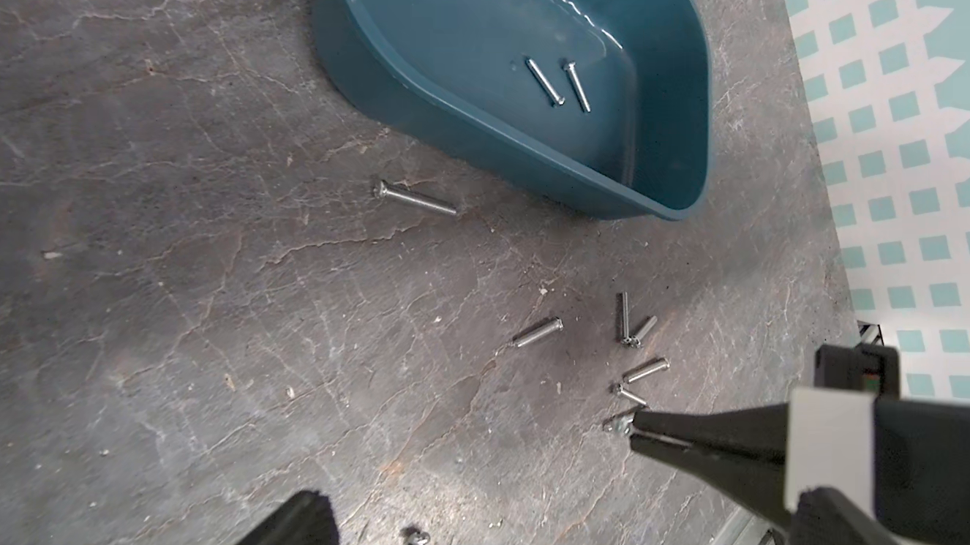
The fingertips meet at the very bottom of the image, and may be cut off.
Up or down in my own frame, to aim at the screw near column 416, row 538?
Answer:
down
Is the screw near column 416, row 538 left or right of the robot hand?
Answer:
left
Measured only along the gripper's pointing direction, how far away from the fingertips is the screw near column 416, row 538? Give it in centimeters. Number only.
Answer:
7.5
